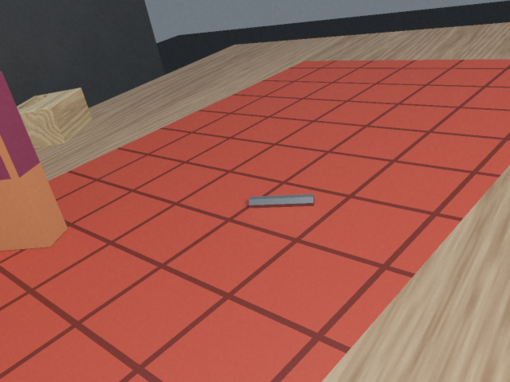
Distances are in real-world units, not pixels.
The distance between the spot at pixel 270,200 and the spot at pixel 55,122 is 260 mm.
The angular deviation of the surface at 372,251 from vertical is 90 deg.
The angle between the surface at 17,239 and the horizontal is 90 deg.
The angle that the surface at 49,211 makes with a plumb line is 0 deg.
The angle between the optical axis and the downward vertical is 64 deg.
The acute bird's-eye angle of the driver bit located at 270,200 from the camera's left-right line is 16 deg.
